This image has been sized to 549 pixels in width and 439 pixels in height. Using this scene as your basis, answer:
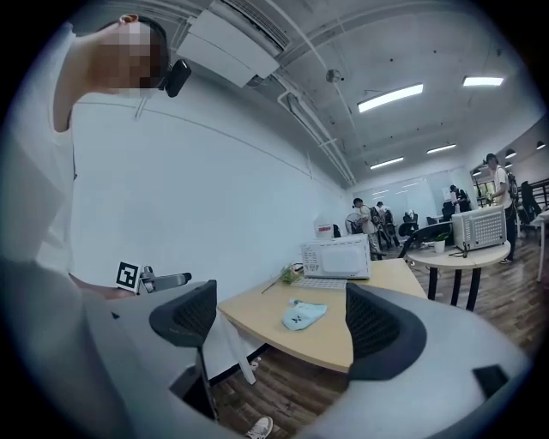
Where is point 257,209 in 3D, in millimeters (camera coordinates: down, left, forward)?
(-102, 184, 1281)

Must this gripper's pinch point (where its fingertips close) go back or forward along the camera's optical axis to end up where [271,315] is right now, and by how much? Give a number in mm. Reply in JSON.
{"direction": "forward", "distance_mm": 403}

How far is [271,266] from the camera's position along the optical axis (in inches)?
50.26

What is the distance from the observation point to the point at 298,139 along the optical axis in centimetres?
248.5

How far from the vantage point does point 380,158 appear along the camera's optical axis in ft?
13.388

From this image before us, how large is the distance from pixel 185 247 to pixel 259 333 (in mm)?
666

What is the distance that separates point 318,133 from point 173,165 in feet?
7.767

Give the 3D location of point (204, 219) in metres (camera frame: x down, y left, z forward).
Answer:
(0.000, 0.512, 0.859)

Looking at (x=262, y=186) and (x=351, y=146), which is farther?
(x=351, y=146)

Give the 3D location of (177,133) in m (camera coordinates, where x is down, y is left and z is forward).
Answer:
(-0.677, 0.766, 0.756)

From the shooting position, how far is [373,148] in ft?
12.276

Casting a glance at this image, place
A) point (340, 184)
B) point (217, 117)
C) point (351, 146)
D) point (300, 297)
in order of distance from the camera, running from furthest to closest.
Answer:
point (340, 184) → point (351, 146) → point (217, 117) → point (300, 297)

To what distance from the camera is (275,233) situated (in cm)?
141.8

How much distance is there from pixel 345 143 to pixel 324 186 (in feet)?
6.878

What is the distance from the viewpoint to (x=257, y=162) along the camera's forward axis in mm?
1404

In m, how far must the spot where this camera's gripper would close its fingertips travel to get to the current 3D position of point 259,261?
1.126

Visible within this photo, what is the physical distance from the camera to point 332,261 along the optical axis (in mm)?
768

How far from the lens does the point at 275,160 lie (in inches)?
66.59

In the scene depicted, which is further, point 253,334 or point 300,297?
point 300,297

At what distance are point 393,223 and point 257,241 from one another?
4.634 metres

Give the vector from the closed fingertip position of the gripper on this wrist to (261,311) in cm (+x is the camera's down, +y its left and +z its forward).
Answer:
(39.8, 6.7, 45.0)

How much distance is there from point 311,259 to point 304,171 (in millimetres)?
1917

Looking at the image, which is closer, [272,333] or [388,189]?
[272,333]

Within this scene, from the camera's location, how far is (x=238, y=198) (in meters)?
1.129

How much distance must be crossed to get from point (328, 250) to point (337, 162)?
3.163m

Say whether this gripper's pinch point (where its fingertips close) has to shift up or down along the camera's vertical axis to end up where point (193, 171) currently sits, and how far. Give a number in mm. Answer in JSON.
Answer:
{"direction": "up", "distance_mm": 420}

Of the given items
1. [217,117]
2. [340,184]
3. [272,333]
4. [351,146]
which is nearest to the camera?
[272,333]
